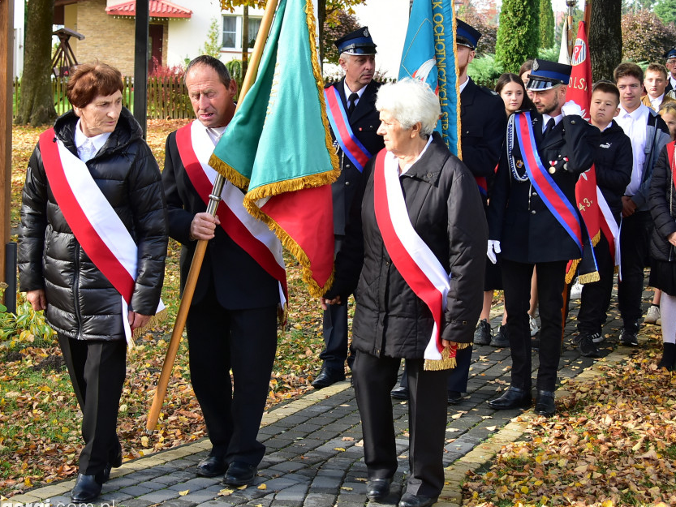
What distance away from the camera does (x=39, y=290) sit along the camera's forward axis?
15.9 feet

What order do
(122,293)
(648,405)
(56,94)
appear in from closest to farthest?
1. (122,293)
2. (648,405)
3. (56,94)

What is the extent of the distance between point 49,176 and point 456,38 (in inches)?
122

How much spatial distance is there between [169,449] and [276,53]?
94.6 inches

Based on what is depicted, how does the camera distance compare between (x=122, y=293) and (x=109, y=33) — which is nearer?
(x=122, y=293)

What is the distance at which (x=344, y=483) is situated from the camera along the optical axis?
5094 mm

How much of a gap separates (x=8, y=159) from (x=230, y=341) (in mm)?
3772

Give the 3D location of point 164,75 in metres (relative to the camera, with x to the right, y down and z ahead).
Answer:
(-5.93, -6.07, 32.50)

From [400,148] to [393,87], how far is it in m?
0.30

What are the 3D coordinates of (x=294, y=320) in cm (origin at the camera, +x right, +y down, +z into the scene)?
(-43, 66, 925)

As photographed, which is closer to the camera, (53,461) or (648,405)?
(53,461)

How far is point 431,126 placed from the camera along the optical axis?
4.62 m

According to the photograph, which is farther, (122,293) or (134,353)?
(134,353)

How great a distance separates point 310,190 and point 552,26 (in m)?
72.4

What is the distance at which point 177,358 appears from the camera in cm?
784

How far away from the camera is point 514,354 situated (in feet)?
21.3

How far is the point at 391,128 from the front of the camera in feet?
15.0

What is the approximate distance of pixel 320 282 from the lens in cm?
504

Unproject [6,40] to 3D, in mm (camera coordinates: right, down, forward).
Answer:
(-2681, -1728, 7715)

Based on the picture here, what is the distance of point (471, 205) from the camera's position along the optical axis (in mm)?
4469

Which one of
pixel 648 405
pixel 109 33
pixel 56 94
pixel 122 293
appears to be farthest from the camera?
pixel 109 33

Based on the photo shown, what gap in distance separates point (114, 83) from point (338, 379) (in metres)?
3.37

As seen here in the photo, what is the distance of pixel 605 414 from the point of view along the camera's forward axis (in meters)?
6.44
